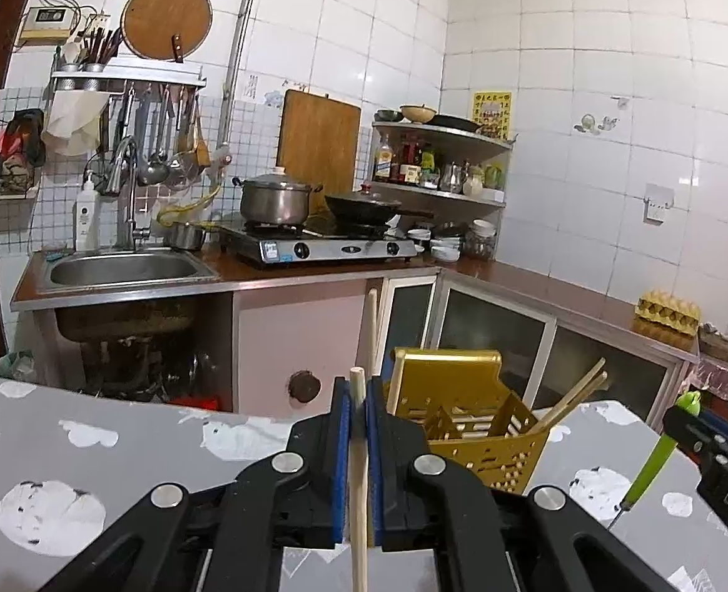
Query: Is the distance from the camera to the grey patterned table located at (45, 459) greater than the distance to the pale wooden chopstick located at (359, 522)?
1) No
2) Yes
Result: 2)
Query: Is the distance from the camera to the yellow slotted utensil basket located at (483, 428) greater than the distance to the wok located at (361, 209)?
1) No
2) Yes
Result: 1)
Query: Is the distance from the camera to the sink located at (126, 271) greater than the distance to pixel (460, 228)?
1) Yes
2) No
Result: 2)
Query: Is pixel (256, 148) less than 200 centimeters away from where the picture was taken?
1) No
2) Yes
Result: 2)
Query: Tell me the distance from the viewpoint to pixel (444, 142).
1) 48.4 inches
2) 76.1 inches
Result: 2)
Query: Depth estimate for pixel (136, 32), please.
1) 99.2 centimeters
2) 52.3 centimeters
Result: 1)
